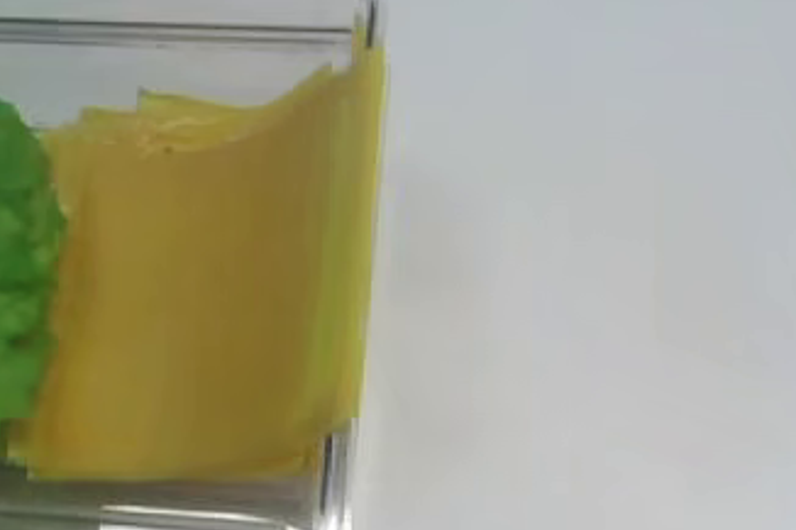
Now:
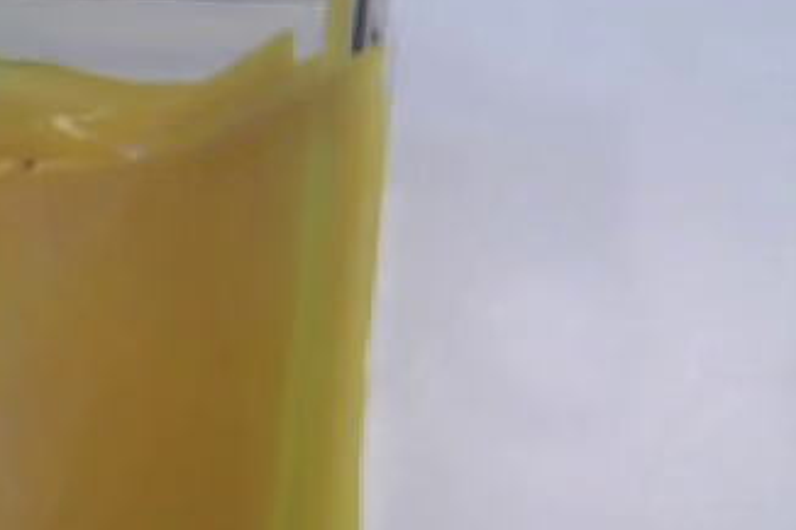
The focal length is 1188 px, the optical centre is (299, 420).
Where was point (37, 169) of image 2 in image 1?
[174, 152]
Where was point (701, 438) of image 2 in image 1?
[591, 338]
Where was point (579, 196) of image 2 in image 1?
[512, 192]
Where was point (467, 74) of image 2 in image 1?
[440, 120]
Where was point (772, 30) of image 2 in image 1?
[632, 94]
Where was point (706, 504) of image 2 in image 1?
[594, 379]
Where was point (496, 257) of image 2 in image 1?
[459, 229]
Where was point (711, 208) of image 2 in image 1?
[596, 199]
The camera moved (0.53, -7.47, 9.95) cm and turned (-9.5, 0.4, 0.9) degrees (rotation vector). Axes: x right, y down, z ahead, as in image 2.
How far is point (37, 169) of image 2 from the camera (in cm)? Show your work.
In image 1: (174, 152)
Lens distortion: small
Corrected for the turn = (174, 152) rotated by (9.5, -0.4, -0.9) degrees = (153, -63)
Shift in y = -63 - 169 = -232 px
Pixels from centre = -63 - 420 = -483 px
Depth = (focal length * move down - pixels from centre * move ahead) / shift = (1188 * (-7.47) - (-483) * 9.95) / (-232) = (-8874.36 - (-4805.85)) / (-232) = -4068.51 / (-232) = 17.5 cm
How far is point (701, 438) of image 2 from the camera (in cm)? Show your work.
In image 1: (591, 338)
Lens distortion: small
Corrected for the turn = (591, 338) rotated by (9.5, -0.4, -0.9) degrees = (587, 132)
Shift in y = 132 - 438 = -306 px
Pixels from centre = 132 - 420 = -288 px
Depth = (focal length * move down - pixels from centre * move ahead) / shift = (1188 * (-7.47) - (-288) * 9.95) / (-306) = (-8874.36 - (-2865.6)) / (-306) = -6008.76 / (-306) = 19.6 cm
